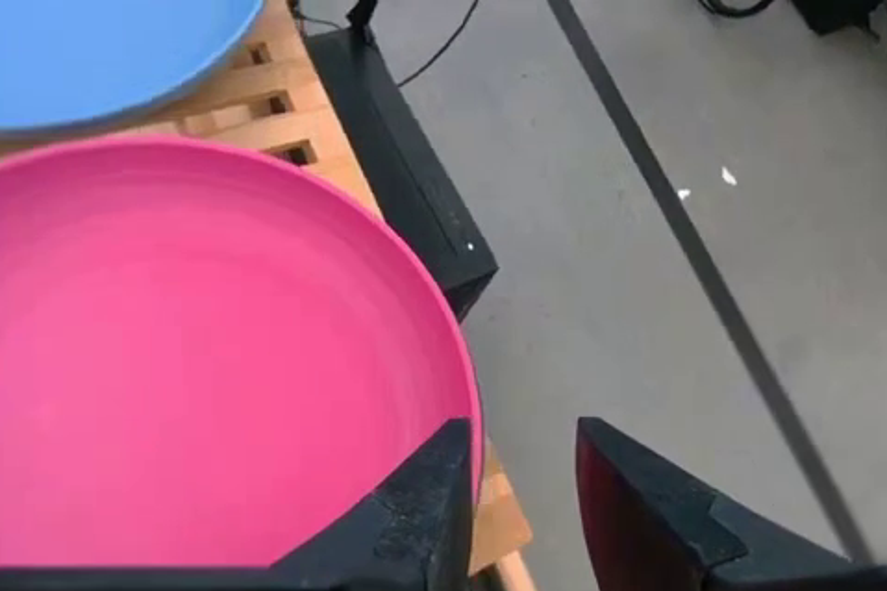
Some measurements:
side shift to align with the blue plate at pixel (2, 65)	left by 20.4 cm
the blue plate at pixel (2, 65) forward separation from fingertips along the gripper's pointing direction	17.0 cm
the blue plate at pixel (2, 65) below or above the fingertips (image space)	above
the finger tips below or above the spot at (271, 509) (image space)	above
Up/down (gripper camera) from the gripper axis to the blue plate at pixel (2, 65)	up
